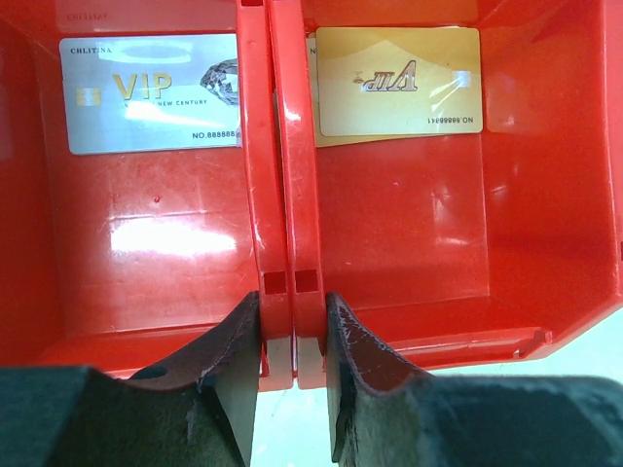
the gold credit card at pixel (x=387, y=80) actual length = 8.4 centimetres
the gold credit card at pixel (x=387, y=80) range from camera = 19.1 centimetres
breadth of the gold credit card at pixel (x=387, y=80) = 5.3 centimetres
